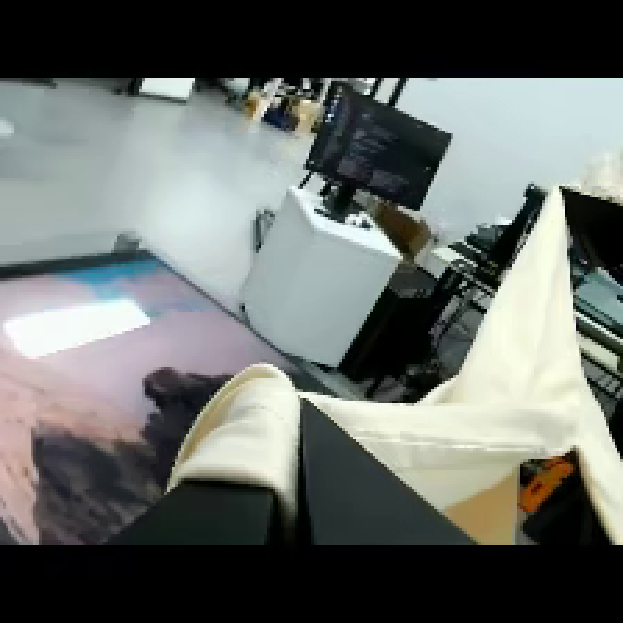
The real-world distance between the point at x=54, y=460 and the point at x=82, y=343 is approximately 29.5 cm.
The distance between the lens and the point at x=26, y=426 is 90.1 cm.
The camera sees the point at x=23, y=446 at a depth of 86.8 cm.
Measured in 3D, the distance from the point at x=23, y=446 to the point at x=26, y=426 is 4.0 cm.
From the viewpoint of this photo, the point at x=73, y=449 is 90.4 cm away.
